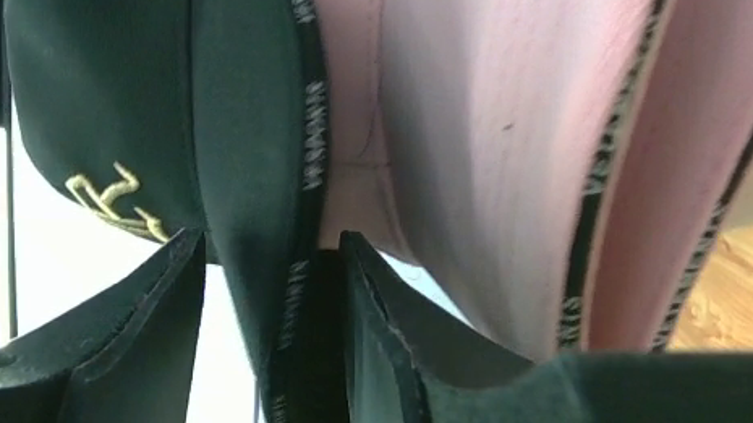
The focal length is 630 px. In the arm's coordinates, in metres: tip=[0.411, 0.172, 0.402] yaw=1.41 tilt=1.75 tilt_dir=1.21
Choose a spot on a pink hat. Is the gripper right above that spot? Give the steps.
Pink hat: at (514, 21)
Spot straight below the gripper: (411, 264)
Gap right in the image ≈ 0.000 m
Gap up in the image ≈ -0.062 m (measured in the arm's xy plane; from this camera angle, the point appears above the landing spot)
Image right, in the arm's axes = (cos(yaw), sin(yaw)) = (cos(1.41), sin(1.41)) = (0.160, 0.987)
Image up, in the arm's axes = (-sin(yaw), cos(yaw)) = (-0.987, 0.160)
Move = gap right * image right + gap up * image up = 0.000 * (0.160, 0.987) + (-0.062) * (-0.987, 0.160) = (0.061, -0.010) m
Target = tip + move = (0.411, 0.172) + (0.061, -0.010) = (0.472, 0.162) m
Distance to move = sqrt(0.061^2 + (-0.010)^2) = 0.062 m
Lined up (within 0.02 m)? 0.062 >= 0.02, so no
